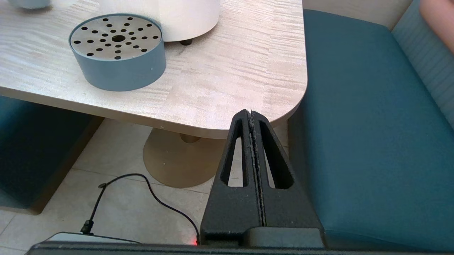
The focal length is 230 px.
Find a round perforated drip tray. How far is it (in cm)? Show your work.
Position in the image: (115, 37)
Edge pixels: (70, 37), (160, 37)
Size in the image = 160 - 70 = 90 px
Physical size: about 11.8 cm
Depth = focal length * physical size / size in the image = 230 * 11.8 / 90 = 30.2 cm
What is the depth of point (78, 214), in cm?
86.6
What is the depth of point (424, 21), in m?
1.164
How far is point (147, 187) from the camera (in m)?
0.949
